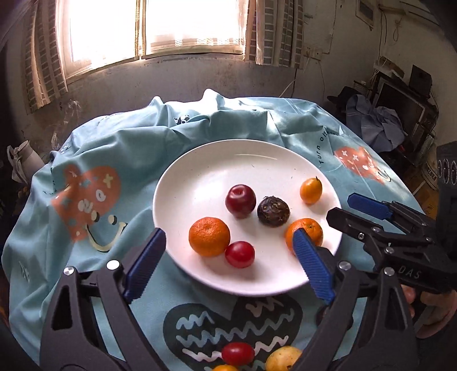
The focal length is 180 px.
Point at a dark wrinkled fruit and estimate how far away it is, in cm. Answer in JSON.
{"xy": [273, 211], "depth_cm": 21.1}
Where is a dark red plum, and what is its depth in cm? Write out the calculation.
Location: (240, 201)
Edges: (230, 212), (252, 189)
Size in the image = √((252 - 230)² + (212 - 189)²) = 32 px
Real size ≈ 3.9 cm
Depth = focal length · real size / size in the image = 180 · 3.9 / 32 = 21.9 cm
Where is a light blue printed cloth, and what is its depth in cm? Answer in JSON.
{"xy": [120, 148], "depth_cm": 24.2}
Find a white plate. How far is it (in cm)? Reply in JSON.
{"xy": [200, 171], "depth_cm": 27.5}
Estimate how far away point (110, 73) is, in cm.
63.6
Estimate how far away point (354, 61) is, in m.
0.84
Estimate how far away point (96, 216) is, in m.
0.18
